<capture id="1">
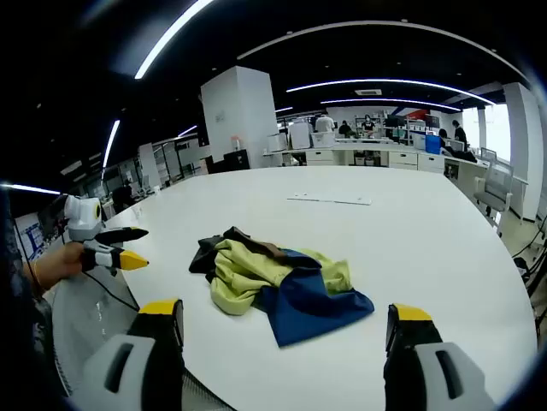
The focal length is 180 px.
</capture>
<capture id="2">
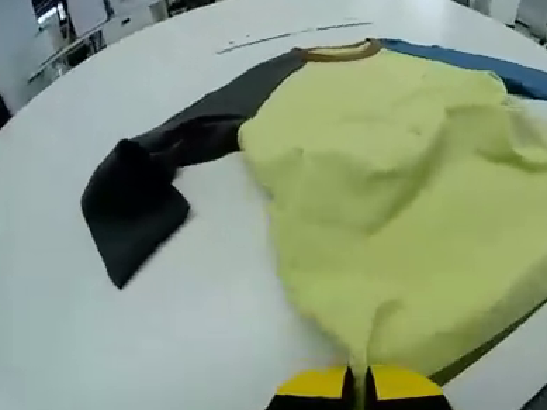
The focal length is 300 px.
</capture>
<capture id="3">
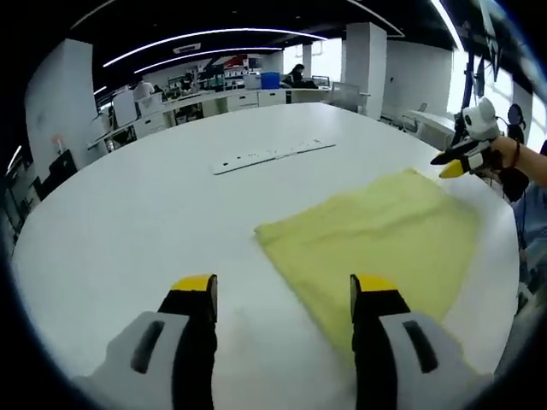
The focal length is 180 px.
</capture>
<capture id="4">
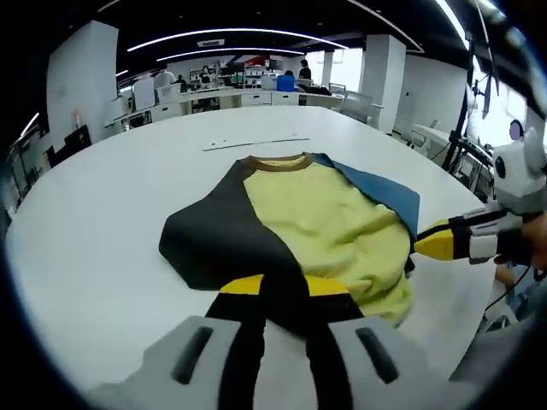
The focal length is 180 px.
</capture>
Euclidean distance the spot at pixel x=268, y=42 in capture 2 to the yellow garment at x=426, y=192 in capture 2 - 40 cm
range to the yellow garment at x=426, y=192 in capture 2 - 19 cm
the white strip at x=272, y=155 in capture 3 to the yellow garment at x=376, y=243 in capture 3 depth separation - 18 cm
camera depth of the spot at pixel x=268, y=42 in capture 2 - 46 cm
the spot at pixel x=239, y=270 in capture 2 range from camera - 19 cm
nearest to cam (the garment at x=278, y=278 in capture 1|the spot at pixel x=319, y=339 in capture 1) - The spot at pixel x=319, y=339 in capture 1
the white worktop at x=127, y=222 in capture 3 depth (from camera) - 22 cm
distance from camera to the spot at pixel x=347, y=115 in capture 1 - 533 cm
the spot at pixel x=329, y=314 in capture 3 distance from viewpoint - 13 cm
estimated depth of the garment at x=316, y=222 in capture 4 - 22 cm
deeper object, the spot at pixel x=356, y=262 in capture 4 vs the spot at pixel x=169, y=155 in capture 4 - The spot at pixel x=169, y=155 in capture 4
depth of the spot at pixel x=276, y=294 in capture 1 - 25 cm
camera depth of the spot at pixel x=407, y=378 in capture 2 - 8 cm
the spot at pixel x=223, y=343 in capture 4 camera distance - 5 cm
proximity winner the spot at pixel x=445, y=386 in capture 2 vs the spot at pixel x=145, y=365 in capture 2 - The spot at pixel x=445, y=386 in capture 2
